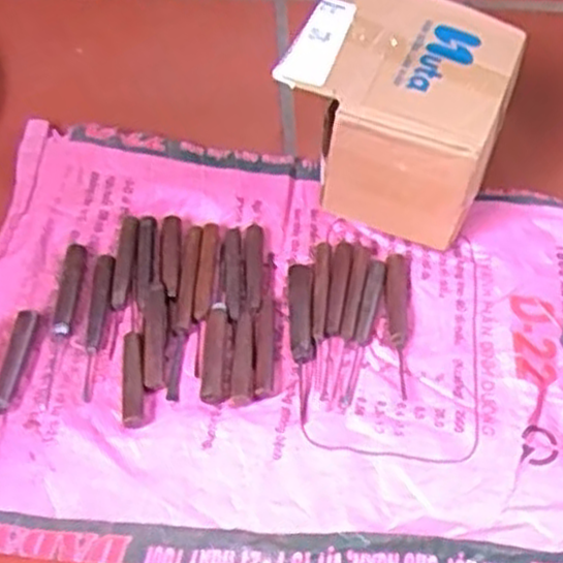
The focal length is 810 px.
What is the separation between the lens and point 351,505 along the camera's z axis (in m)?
0.71

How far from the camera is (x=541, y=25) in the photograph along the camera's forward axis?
110.5 centimetres

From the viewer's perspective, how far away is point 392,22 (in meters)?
0.87

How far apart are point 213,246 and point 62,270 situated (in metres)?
0.16

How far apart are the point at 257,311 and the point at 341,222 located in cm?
15.3

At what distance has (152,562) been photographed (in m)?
0.68

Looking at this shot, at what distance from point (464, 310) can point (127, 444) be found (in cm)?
36.9

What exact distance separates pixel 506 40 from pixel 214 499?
1.841 ft

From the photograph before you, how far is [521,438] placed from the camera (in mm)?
766

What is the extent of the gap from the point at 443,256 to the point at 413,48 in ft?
0.74

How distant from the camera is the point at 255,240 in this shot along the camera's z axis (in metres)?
0.89

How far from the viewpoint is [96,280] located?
0.84 meters

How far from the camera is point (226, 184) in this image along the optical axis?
921mm

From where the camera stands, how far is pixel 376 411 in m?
0.78

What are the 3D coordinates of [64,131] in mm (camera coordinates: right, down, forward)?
(-246, -170, 935)

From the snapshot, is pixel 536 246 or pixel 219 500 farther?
pixel 536 246

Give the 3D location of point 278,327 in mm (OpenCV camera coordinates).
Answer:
(-3, 47, 826)

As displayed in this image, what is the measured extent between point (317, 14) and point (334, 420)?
41.7cm

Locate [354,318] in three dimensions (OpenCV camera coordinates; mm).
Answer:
(76, 38, 836)

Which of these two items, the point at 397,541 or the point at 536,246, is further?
the point at 536,246

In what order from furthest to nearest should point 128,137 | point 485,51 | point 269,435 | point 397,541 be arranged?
point 128,137
point 485,51
point 269,435
point 397,541

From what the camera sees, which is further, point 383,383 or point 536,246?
point 536,246

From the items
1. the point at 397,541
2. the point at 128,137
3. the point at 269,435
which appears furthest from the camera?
the point at 128,137
